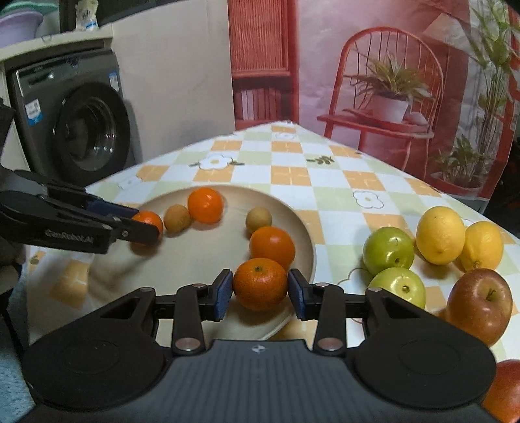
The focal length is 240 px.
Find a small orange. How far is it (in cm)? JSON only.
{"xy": [259, 279], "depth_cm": 13.6}
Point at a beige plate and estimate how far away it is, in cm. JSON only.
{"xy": [192, 256], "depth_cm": 21.9}
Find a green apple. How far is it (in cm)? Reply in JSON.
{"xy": [399, 281], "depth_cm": 14.1}
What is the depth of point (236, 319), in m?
0.166
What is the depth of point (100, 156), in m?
0.949
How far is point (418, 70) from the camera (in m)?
0.576
